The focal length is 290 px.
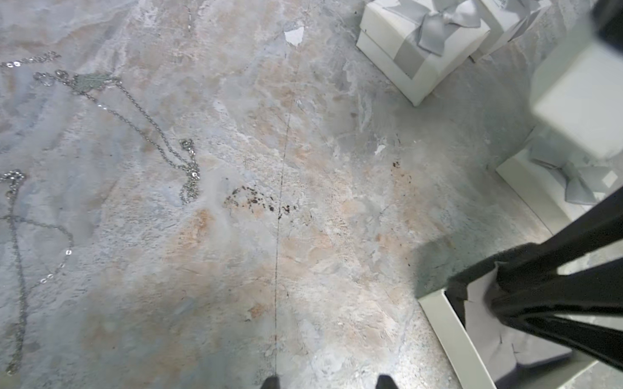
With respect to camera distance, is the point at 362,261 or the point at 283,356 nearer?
the point at 283,356

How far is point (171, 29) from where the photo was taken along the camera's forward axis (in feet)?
0.76

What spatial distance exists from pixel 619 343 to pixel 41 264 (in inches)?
11.44

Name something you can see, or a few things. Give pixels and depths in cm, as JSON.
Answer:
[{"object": "white card", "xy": [495, 343], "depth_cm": 16.0}, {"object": "open white jewelry box", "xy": [461, 351], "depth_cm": 16.0}, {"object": "bowed lid", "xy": [560, 179], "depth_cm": 21.4}]

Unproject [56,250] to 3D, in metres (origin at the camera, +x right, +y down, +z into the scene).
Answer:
(-0.141, 0.030, 0.166)

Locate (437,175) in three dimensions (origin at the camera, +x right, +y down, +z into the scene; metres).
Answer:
(0.100, -0.013, 0.223)

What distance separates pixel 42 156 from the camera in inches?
7.21

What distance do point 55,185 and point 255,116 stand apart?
12.5cm

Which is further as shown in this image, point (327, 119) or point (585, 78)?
point (327, 119)

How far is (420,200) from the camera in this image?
0.697ft

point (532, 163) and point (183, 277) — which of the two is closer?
point (183, 277)

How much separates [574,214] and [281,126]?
23.2cm

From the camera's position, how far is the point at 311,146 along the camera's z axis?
0.21m

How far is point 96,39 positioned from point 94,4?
0.097 feet

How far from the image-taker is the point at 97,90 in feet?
0.67

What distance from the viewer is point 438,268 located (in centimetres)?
19.5

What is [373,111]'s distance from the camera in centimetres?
23.4

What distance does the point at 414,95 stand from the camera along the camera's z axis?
0.23 meters
